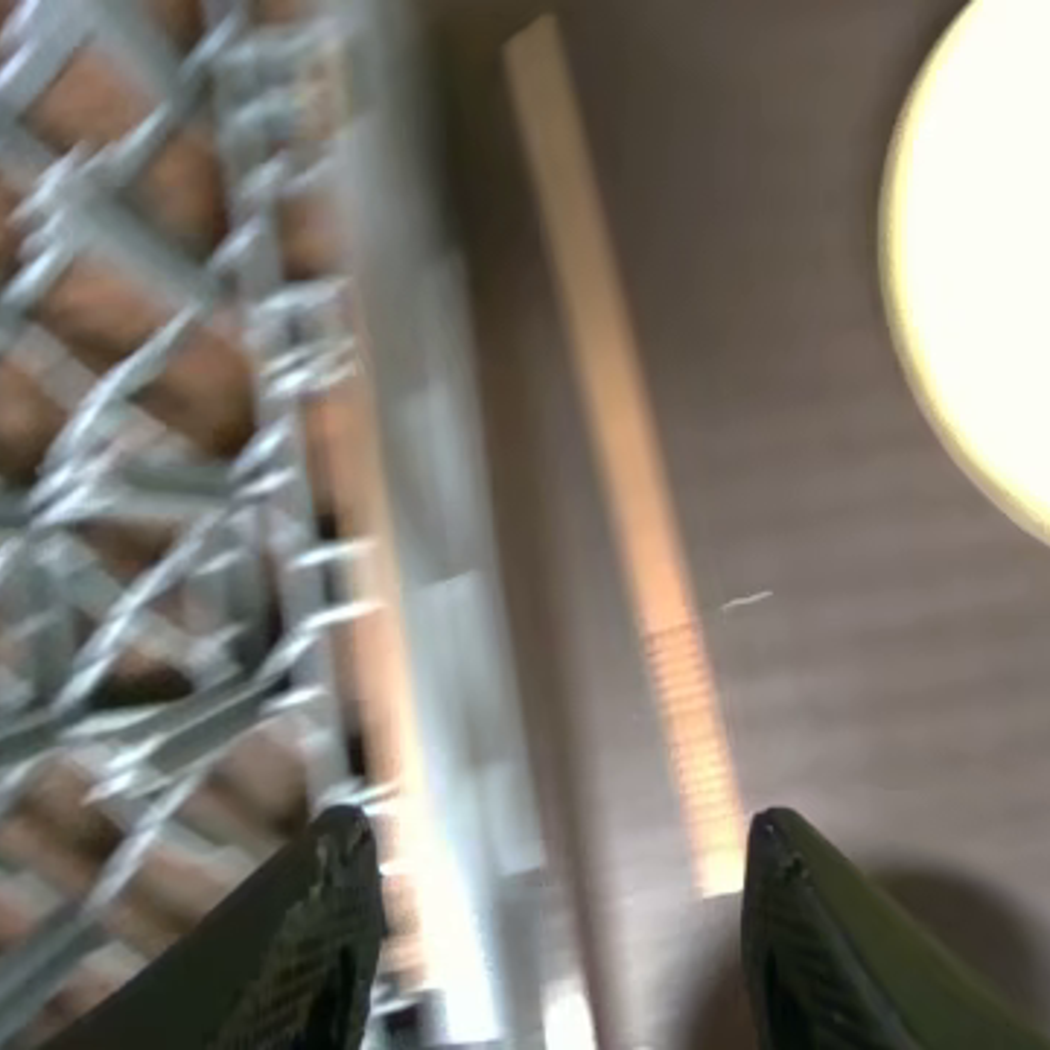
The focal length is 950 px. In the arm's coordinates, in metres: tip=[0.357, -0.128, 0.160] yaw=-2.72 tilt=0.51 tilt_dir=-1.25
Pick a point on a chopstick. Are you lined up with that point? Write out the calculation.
Chopstick: pixel (628, 471)
Going straight down, the gripper lands at: (510, 683)
Error right in the picture ≈ 0.031 m
Error up in the picture ≈ 0.057 m
Picture right, in the arm's axes = (cos(yaw), sin(yaw)) = (cos(-2.72), sin(-2.72)) = (-0.912, -0.409)
Picture up, in the arm's axes = (-sin(yaw), cos(yaw)) = (0.409, -0.912)
Move = error right * picture right + error up * picture up = 0.031 * (-0.912, -0.409) + 0.057 * (0.409, -0.912) = (-0.005, -0.065) m
New position = tip + move = (0.357, -0.128) + (-0.005, -0.065) = (0.352, -0.193) m
Length of the move = sqrt((-0.005)^2 + (-0.065)^2) = 0.065 m
Lined up (within 0.02 m)? 0.065 >= 0.02, so no
